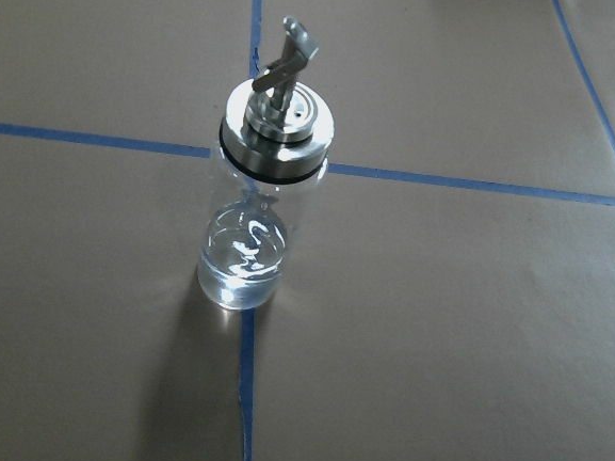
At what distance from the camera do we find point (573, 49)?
2.038 feet

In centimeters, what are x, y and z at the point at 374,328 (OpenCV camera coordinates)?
(5.0, 7.3, 37.0)

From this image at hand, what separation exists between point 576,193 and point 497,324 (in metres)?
0.189

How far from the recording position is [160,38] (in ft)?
1.502

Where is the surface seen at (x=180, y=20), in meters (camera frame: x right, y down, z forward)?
(-0.123, -0.203, 0.475)

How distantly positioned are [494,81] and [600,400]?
34.0 cm

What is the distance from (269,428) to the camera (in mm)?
316

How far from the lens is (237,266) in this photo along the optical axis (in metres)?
0.299

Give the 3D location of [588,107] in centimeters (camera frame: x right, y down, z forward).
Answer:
(32.1, -14.1, 57.1)

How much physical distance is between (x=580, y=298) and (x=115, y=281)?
383mm

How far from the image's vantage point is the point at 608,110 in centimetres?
57.9

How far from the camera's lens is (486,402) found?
364 mm

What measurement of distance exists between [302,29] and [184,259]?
8.35 inches

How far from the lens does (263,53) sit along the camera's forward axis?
482 mm

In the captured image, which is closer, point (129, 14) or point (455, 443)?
point (455, 443)

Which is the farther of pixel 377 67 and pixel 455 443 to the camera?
pixel 377 67

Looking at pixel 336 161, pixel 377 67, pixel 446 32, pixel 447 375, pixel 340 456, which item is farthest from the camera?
pixel 446 32

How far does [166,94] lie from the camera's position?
42.7 centimetres

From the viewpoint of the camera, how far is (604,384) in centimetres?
39.7

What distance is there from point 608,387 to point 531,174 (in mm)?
206

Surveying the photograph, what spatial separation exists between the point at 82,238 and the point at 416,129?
317 millimetres

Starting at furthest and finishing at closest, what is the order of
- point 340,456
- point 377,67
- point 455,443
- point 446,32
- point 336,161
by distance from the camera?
point 446,32, point 377,67, point 336,161, point 455,443, point 340,456
